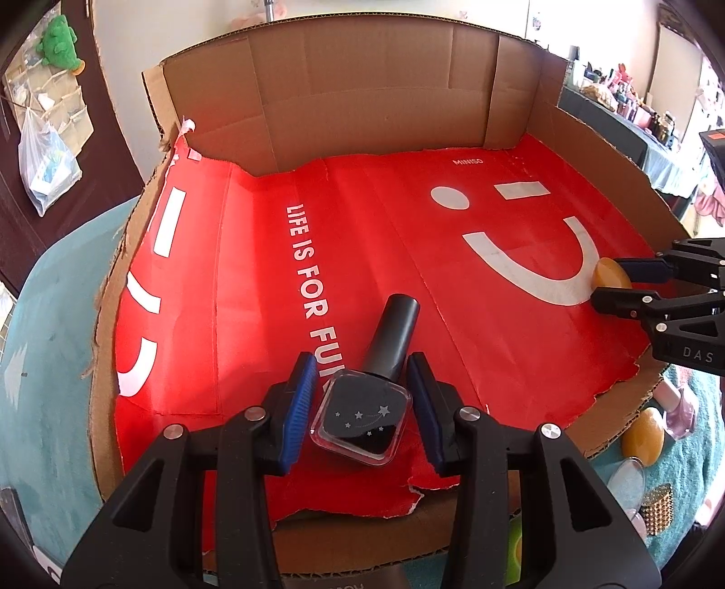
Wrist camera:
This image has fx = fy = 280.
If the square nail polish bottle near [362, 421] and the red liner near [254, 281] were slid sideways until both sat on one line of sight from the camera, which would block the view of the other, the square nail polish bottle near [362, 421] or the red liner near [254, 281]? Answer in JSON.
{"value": "the square nail polish bottle"}

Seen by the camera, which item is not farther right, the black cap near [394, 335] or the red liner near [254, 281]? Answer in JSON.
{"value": "the red liner"}

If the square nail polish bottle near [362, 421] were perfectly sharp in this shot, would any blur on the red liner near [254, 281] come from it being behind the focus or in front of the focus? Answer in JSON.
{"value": "behind the focus"}

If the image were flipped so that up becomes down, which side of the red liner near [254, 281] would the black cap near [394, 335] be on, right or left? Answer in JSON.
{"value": "right"}

